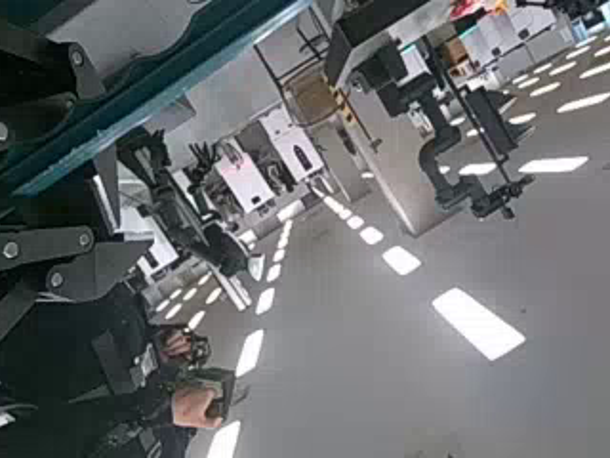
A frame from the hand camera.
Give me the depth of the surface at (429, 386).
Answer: around 2.86m
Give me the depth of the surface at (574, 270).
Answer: around 2.98m
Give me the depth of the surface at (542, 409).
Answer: around 2.14m
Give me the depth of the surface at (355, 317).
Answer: around 4.54m
